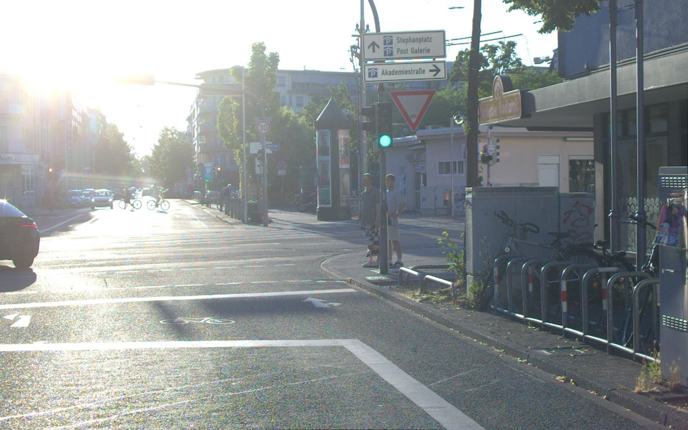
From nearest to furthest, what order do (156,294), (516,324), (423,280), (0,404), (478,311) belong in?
(0,404), (516,324), (478,311), (156,294), (423,280)

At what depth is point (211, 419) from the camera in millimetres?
8297

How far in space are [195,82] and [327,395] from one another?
39.8 m

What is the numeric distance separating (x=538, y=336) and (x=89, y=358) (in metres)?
4.46

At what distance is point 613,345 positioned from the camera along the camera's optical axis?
11113mm

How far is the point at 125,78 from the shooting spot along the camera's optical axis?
4711 centimetres

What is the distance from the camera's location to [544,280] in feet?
47.8

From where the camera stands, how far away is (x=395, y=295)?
17.9 metres

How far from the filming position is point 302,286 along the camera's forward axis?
20.0 meters

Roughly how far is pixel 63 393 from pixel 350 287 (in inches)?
425

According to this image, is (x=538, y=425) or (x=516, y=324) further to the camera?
(x=516, y=324)

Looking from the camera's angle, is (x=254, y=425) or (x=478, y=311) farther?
(x=478, y=311)

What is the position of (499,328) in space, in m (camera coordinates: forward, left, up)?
(13.29, -1.71, -1.26)

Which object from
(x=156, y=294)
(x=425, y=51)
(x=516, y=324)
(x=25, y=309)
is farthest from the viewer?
(x=425, y=51)

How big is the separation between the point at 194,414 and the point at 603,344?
4479 mm

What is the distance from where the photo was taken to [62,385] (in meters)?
9.90

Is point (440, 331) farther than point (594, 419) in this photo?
Yes

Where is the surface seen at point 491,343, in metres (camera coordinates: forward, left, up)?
(12.67, -1.54, -1.36)

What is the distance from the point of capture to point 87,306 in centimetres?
1635

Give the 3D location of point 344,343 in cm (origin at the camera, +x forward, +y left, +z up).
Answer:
(1259, -3, -135)

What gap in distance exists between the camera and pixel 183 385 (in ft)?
32.0

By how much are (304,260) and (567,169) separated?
34.3 meters

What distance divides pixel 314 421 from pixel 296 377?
1996 millimetres
